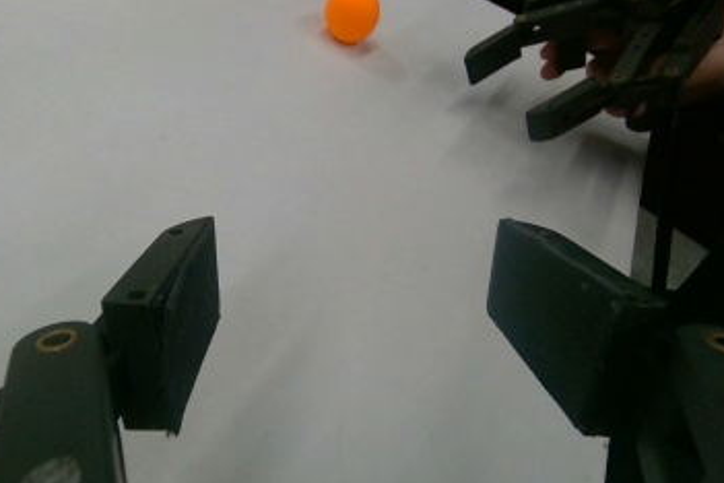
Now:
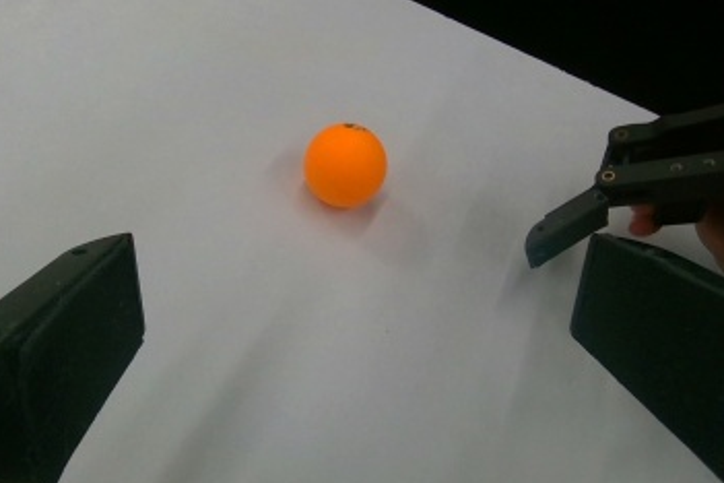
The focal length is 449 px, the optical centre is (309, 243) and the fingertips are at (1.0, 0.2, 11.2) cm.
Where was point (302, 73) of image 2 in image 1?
out of view
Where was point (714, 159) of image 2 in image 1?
[581, 1]
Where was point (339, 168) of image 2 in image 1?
[348, 12]
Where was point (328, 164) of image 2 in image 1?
[342, 9]
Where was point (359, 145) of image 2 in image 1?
out of view
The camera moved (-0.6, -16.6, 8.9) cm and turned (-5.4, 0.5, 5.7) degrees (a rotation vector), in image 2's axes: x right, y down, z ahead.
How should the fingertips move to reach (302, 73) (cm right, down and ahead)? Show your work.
Match in image 1: out of view, so can't triangulate
Estimated depth: about 27.9 cm
Right of the camera = (x - centre x) * depth / focal length = (302 - 309) * 27.9 / 449 = -0.4 cm
Down from the camera = (y - centre y) * depth / focal length = (73 - 243) * 27.9 / 449 = -10.6 cm
Offset = (right, down, depth) - fingertips = (-0.4, -10.6, 27.9) - (1.0, 0.2, 11.2) = (-1.4, -10.8, 16.7) cm
Between the fingers? no
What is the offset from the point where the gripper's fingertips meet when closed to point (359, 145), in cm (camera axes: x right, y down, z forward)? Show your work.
Match in image 1: out of view, so can't triangulate
Estimated depth: about 20.4 cm
Right of the camera = (x - centre x) * depth / focal length = (359 - 309) * 20.4 / 449 = 2.3 cm
Down from the camera = (y - centre y) * depth / focal length = (145 - 243) * 20.4 / 449 = -4.5 cm
Offset = (right, down, depth) - fingertips = (2.3, -4.5, 20.4) - (1.0, 0.2, 11.2) = (1.3, -4.7, 9.2) cm
Between the fingers? no
